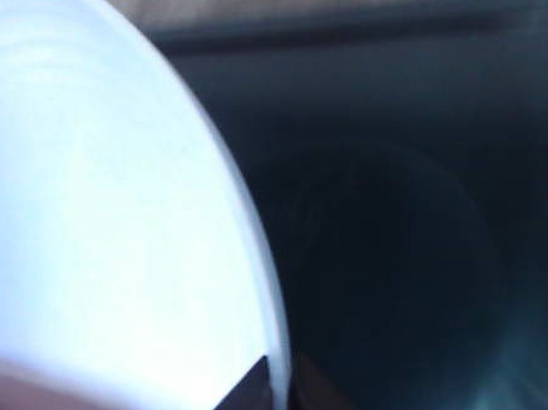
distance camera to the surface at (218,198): 13.4 cm
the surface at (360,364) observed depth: 19.5 cm
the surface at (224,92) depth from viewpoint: 24.2 cm
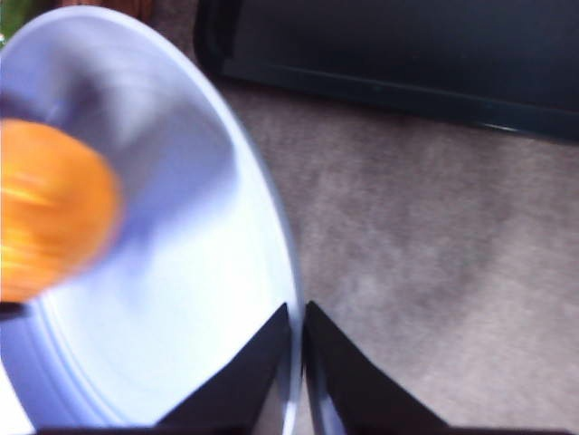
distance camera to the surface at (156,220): 15.4 cm
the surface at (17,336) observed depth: 18.3 cm
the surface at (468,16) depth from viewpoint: 16.9 cm
